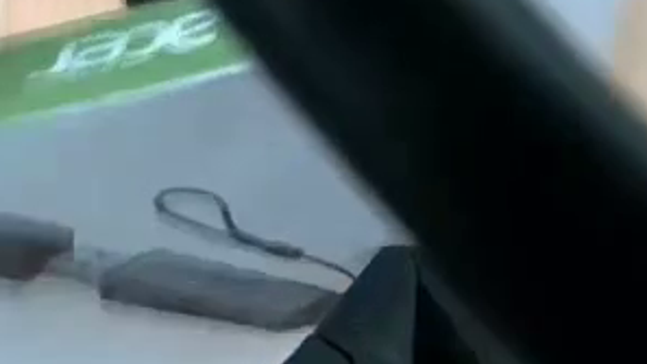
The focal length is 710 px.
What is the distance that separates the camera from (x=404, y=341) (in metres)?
0.07

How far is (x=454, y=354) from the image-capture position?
0.08 m

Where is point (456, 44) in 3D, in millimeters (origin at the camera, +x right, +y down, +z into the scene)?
(7, -8, 39)

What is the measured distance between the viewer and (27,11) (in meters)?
0.20

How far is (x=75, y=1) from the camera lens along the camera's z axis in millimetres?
197

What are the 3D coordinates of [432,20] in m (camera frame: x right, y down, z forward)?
(0.006, -0.009, 0.039)

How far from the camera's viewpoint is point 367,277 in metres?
0.09

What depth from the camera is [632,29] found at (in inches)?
7.18

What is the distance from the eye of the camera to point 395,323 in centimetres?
7.7

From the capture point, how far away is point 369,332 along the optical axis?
0.07 metres

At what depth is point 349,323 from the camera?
0.08 m
